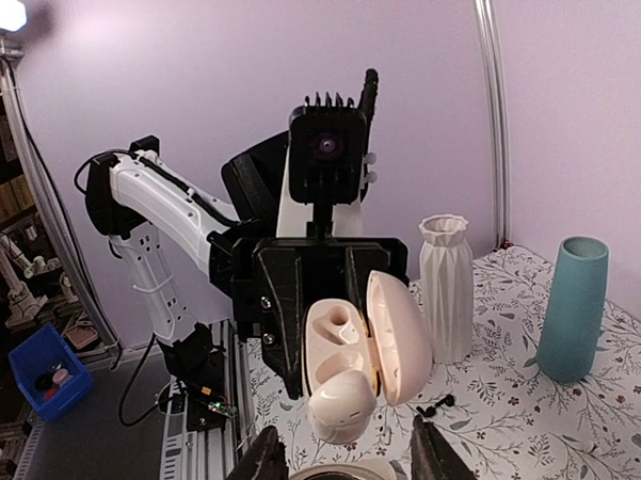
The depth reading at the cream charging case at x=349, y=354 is 11.6 centimetres.
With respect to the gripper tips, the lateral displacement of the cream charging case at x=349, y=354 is 0.1 centimetres right.
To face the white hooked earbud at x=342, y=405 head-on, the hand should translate 0.1 centimetres left and 1.6 centimetres up.
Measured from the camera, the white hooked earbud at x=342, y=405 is 8.7 centimetres away.
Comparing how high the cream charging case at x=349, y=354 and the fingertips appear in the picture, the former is higher.
